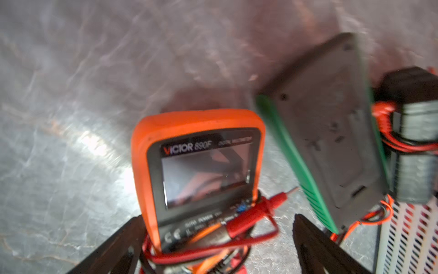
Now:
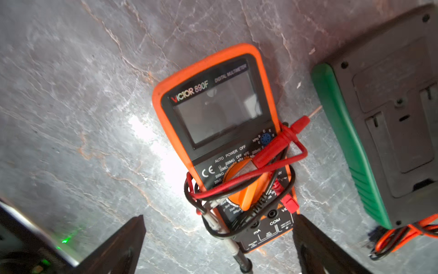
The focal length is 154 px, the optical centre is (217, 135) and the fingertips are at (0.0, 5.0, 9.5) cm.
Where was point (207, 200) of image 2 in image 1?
[162, 266]
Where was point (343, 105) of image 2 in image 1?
[287, 134]
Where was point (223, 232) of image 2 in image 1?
out of view
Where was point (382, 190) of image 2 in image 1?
[329, 203]
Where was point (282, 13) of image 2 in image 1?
[215, 39]
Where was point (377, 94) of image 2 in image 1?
[315, 121]
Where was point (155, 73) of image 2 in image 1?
[62, 122]
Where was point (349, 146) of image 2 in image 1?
[297, 169]
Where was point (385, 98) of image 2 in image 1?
[322, 124]
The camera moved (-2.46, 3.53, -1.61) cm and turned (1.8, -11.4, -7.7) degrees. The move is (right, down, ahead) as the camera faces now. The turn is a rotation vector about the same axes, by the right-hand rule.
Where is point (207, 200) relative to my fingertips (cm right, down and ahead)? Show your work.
In image 1: (162, 266)
Lens distortion: small
Corrected for the turn = (162, 266) rotated by (-1.8, 11.4, 7.7) degrees = (177, 260)
Parallax in y = 260 - 200 = 60 px
Pixels from centre = 260 - 135 = 125 px
Depth = (focal length * move down - pixels from centre * move ahead) / parallax = (154 * 3.53 - 125 * (-1.61)) / 60 = (543.62 - (-201.25)) / 60 = 744.87 / 60 = 12.4 cm
Right of the camera ≈ -0.8 cm
Down from the camera ≈ 4.9 cm
From the fingertips = (right, down, depth) - fingertips = (-0.8, 4.9, 12.4) - (0.0, 5.0, 9.5) = (-0.8, -0.1, 2.9) cm
Would closing now pinch that exact spot? no
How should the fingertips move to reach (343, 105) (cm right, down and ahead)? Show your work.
In image 1: (287, 134)
Lens distortion: small
Corrected for the turn = (287, 134) rotated by (-1.8, 11.4, 7.7) degrees = (327, 152)
Parallax in y = 152 - 105 = 47 px
Pixels from centre = 152 - 135 = 17 px
Depth = (focal length * move down - pixels from centre * move ahead) / parallax = (154 * 3.53 - 17 * (-1.61)) / 47 = (543.62 - (-27.37)) / 47 = 570.99 / 47 = 12.1 cm
Right of the camera ≈ 9.9 cm
Down from the camera ≈ -2.2 cm
From the fingertips = (right, down, depth) - fingertips = (9.9, -2.2, 12.1) - (0.0, 5.0, 9.5) = (9.9, -7.2, 2.6) cm
Would closing now pinch that exact spot? no
